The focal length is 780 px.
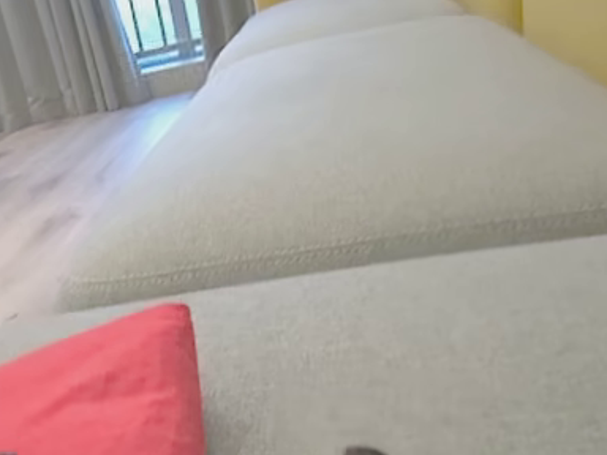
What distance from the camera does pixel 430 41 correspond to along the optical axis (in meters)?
1.24

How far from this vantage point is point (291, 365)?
33.8 cm

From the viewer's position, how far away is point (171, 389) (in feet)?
0.87

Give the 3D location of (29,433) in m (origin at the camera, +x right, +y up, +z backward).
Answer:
(-0.090, -0.066, -0.241)

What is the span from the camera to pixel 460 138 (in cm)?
72.6

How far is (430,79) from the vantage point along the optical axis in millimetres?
982

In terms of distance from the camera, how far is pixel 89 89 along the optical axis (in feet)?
12.51

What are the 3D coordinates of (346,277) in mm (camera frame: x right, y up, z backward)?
(24, -29, -458)

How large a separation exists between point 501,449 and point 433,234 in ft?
1.18

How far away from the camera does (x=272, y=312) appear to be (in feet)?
1.33

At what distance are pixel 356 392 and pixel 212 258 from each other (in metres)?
0.34

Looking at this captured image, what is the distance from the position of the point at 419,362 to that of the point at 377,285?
0.10 metres

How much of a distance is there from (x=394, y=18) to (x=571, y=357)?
1485 mm

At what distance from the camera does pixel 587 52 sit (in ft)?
3.71

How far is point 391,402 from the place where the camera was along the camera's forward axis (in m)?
0.30

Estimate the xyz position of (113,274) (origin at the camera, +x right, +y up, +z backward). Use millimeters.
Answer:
(-158, -36, -644)
